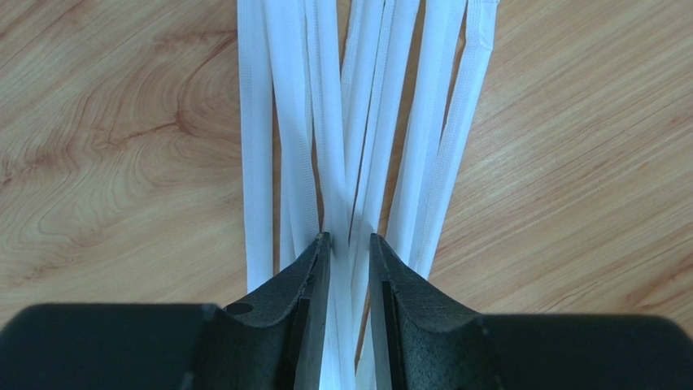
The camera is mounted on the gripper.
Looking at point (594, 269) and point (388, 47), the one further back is point (594, 269).
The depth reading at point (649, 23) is 13.5 centimeters.
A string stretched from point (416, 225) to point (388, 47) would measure 7.4 centimeters.
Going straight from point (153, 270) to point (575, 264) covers 19.9 centimeters.
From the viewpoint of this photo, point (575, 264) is 16.8 centimeters away.
